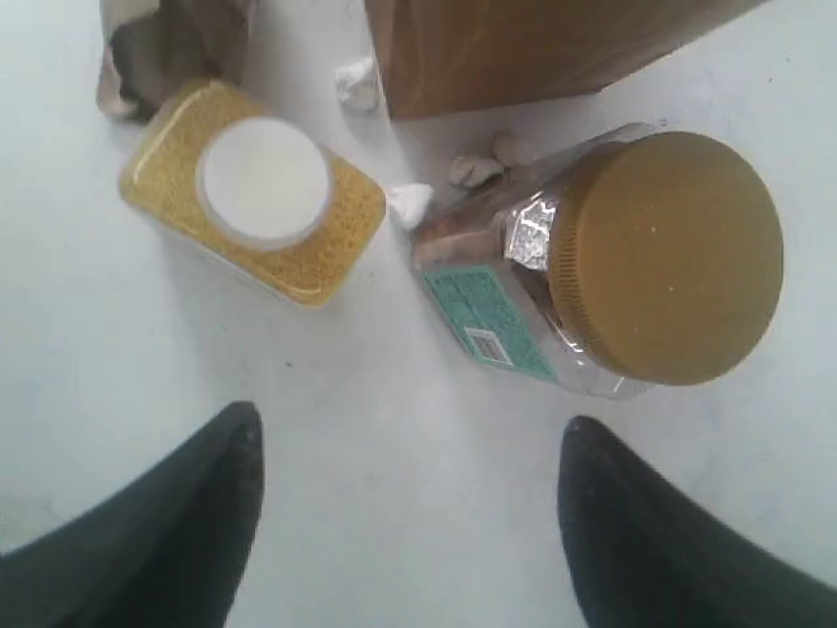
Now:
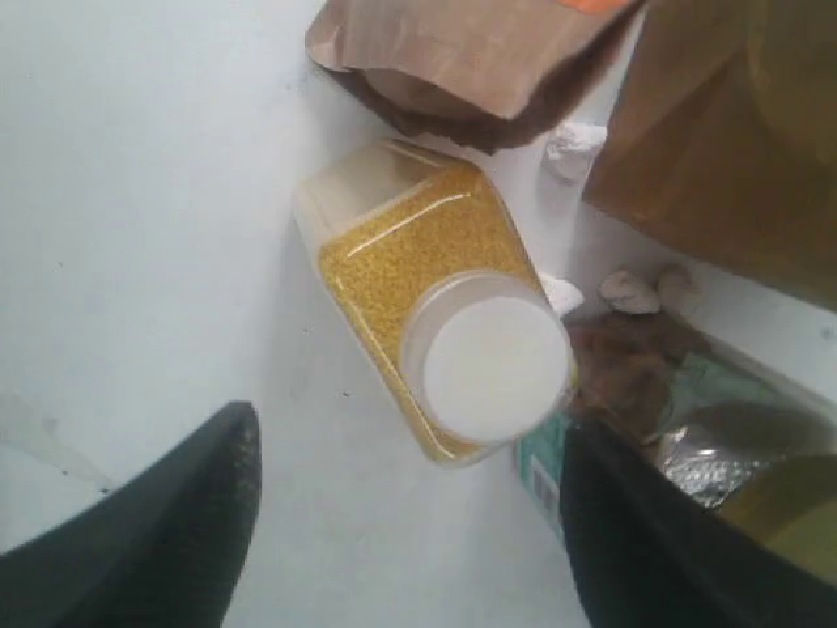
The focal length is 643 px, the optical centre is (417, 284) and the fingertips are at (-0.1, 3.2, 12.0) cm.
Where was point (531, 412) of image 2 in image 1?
[310, 200]
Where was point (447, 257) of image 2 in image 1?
[212, 139]
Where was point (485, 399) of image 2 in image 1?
[268, 203]
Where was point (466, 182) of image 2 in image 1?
[200, 83]
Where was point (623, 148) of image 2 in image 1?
[386, 55]
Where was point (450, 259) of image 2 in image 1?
[213, 138]
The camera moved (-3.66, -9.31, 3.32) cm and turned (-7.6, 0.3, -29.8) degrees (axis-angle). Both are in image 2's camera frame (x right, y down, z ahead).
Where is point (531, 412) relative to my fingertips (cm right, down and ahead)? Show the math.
In image 1: (310, 200)
Lens distortion: small
Without the rotation = (310, 200) rotated by (7.6, -0.3, 29.8) degrees = (383, 70)
Parallax in y = 70 - 412 = -342 px
Pixels from centre = 70 - 284 = -214 px
Depth = (focal length × move down - pixels from centre × move ahead) / parallax = (643 × (-9.31) - (-214) × 3.32) / (-342) = (-5986.33 - (-710.48)) / (-342) = -5275.85 / (-342) = 15.4 cm
Right of the camera = (x - centre x) × depth / focal length = (531 - 417) × 15.4 / 643 = 2.7 cm
Down from the camera = (y - centre y) × depth / focal length = (412 - 284) × 15.4 / 643 = 3.1 cm
Offset = (right, down, depth) - fingertips = (2.7, 3.1, 15.4) - (-0.1, 3.2, 12.0) = (2.8, -0.1, 3.4) cm
If I closed now, would that point be between the fingertips? no
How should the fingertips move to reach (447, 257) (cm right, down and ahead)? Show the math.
In image 1: (212, 139)
Lens distortion: small
Without the rotation = (212, 139) rotated by (7.6, -0.3, 29.8) degrees = (325, -40)
Parallax in y = -40 - 257 = -297 px
Pixels from centre = -40 - 284 = -324 px
Depth = (focal length × move down - pixels from centre × move ahead) / parallax = (643 × (-9.31) - (-324) × 3.32) / (-297) = (-5986.33 - (-1075.68)) / (-297) = -4910.65 / (-297) = 16.5 cm
Right of the camera = (x - centre x) × depth / focal length = (447 - 417) × 16.5 / 643 = 0.8 cm
Down from the camera = (y - centre y) × depth / focal length = (257 - 284) × 16.5 / 643 = -0.7 cm
Offset = (right, down, depth) - fingertips = (0.8, -0.7, 16.5) - (-0.1, 3.2, 12.0) = (0.9, -3.9, 4.5) cm
If I closed now, would that point be between the fingertips? no
